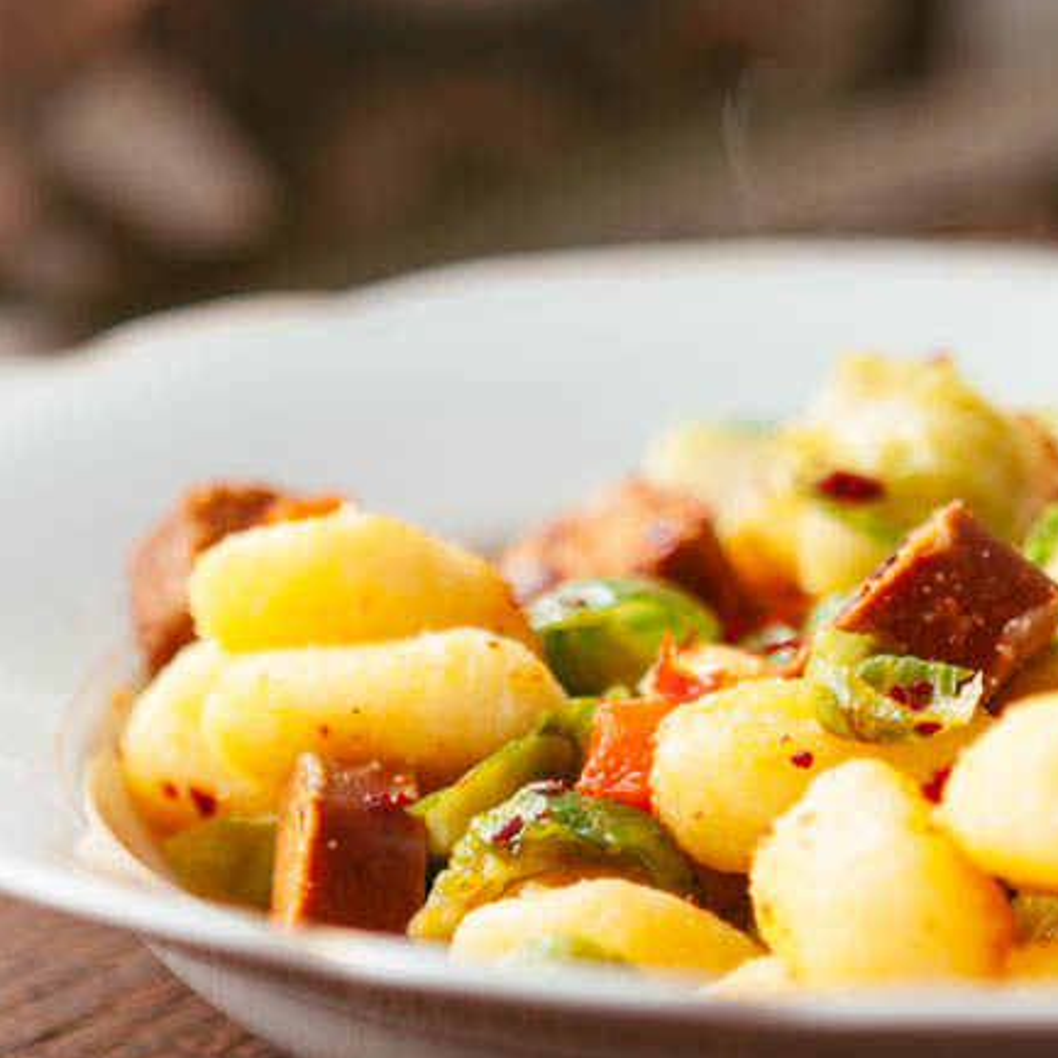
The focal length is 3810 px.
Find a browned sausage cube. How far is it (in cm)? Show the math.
Pixel: (636, 550)
Edge pixels: (524, 536), (739, 575)
Apparent size = sqrt((739 - 524)**2 + (575 - 536)**2) = 219 px
Real size ~ 2.4 cm
Depth = focal length * real size / apparent size = 3810 * 2.4 / 219 = 41.8 cm
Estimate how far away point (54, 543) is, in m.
0.437
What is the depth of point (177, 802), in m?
0.385
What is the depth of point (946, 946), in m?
0.321
